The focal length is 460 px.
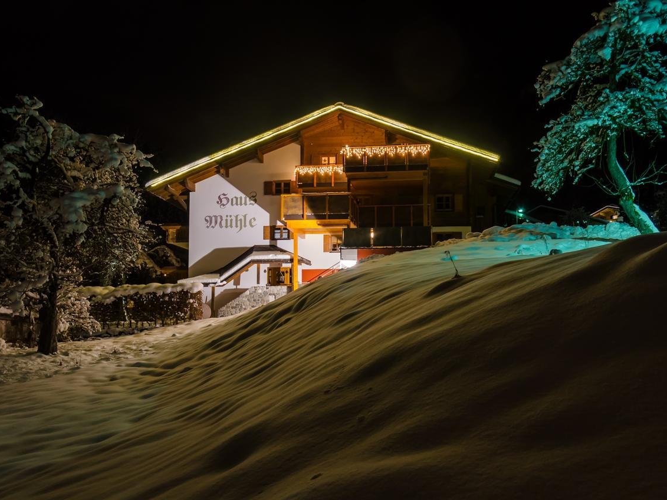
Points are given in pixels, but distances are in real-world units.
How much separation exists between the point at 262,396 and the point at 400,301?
6.48 ft

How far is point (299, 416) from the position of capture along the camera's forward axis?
2.93 m

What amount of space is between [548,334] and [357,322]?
9.56ft

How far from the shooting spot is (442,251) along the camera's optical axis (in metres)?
11.3

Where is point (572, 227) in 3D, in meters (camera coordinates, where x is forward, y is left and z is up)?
(14.03, -7.32, 0.70)

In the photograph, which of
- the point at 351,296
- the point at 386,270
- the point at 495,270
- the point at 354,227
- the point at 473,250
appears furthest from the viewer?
the point at 354,227

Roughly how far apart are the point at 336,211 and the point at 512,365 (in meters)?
20.2

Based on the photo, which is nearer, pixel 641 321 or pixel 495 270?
pixel 641 321

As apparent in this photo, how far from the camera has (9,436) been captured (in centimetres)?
527

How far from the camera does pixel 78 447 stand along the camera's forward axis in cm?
458

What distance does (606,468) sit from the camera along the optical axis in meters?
1.53

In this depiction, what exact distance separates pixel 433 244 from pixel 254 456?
69.7ft

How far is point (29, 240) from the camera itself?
1061 cm

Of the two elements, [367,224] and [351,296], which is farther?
[367,224]

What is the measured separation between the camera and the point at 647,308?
233 cm

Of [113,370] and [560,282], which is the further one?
[113,370]

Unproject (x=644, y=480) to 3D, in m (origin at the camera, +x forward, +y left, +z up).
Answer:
(1.44, -0.97, -0.72)

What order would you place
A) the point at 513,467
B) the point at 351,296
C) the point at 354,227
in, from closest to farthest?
the point at 513,467 < the point at 351,296 < the point at 354,227

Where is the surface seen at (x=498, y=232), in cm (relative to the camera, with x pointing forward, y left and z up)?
(1379, -495, 54)

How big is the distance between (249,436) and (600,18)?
44.2 ft

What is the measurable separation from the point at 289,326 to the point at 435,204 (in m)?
18.5

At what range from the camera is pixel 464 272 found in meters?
6.23

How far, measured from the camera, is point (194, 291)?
18.9m
